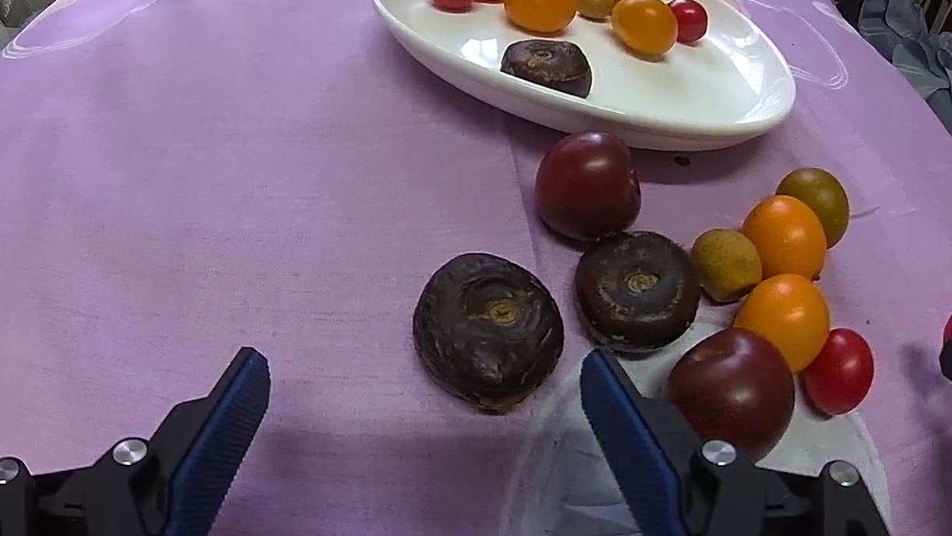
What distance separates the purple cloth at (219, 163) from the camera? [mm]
193 mm.
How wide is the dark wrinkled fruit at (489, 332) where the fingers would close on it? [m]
0.043 m.
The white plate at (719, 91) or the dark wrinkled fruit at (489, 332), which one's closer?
The dark wrinkled fruit.
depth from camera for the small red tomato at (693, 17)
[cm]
25.9 cm.
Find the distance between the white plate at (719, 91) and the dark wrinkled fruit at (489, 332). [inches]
8.7 in.
